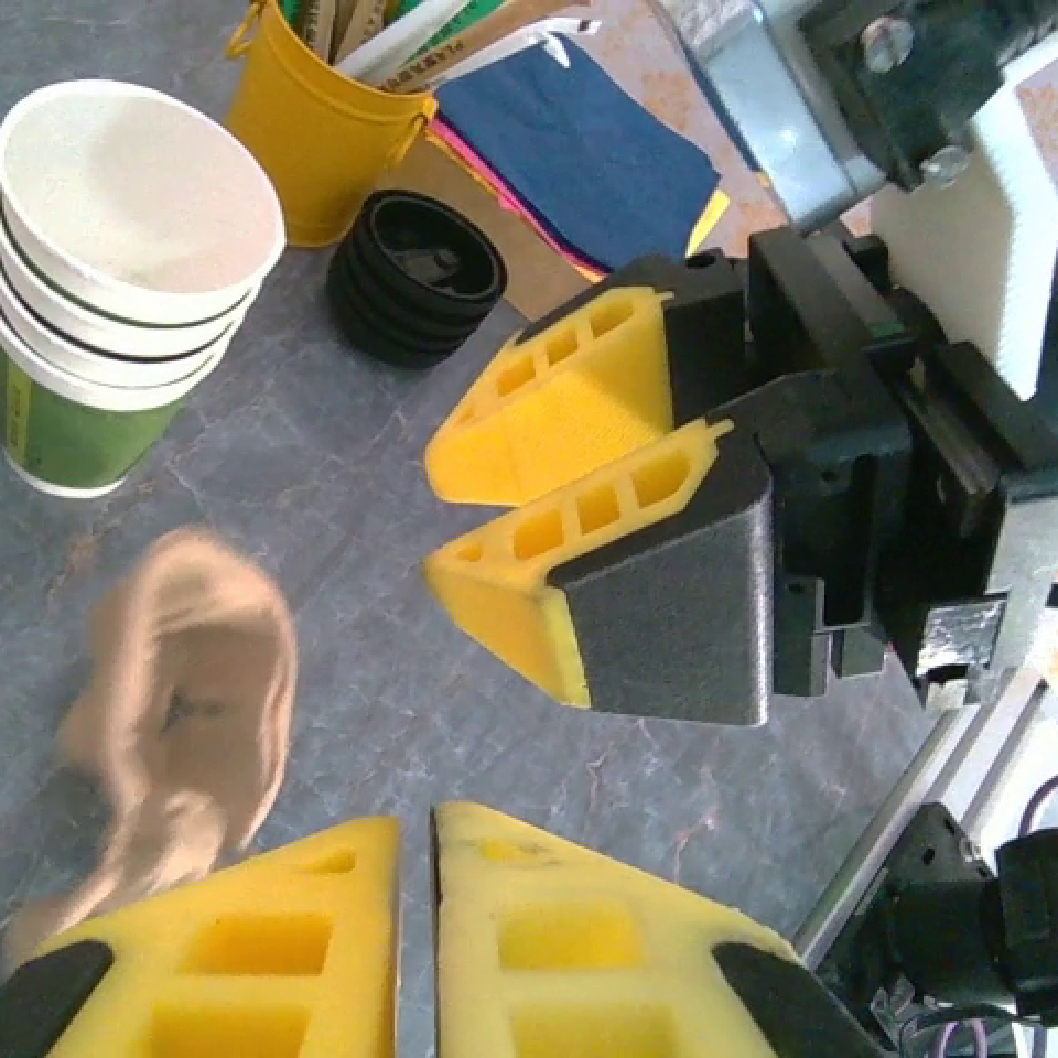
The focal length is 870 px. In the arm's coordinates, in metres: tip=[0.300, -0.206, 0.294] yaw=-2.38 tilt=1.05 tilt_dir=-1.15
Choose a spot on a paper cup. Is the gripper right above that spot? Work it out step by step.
Paper cup: pixel (139, 208)
Where the gripper would land: (42, 959)
Error right in the image ≈ -0.030 m, ignoring height (the point only appears right of the landing spot because of the viewpoint)
Error up in the image ≈ 0.204 m
Image right, in the arm's axes = (cos(yaw), sin(yaw)) = (cos(-2.38), sin(-2.38)) = (-0.724, -0.690)
Image up, in the arm's axes = (-sin(yaw), cos(yaw)) = (0.690, -0.724)
Move = error right × image right + error up × image up = -0.030 × (-0.724, -0.690) + 0.204 × (0.690, -0.724) = (0.162, -0.127) m
Target = tip + move = (0.300, -0.206) + (0.162, -0.127) = (0.462, -0.333) m
Distance to move = √(0.162² + (-0.127)²) = 0.206 m
Lined up (within 0.02 m)? 0.206 ≥ 0.02, so no
